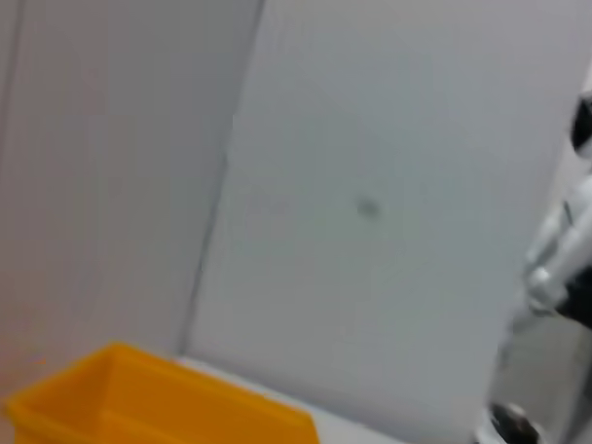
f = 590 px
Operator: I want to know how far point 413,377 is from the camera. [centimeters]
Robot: 77.4cm.
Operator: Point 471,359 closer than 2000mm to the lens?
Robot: Yes.
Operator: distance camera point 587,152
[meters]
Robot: 1.828m.
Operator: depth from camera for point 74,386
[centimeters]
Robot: 45.5cm.
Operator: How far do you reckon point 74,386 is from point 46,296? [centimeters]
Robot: 8.3cm.
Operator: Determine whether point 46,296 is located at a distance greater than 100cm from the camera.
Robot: No.
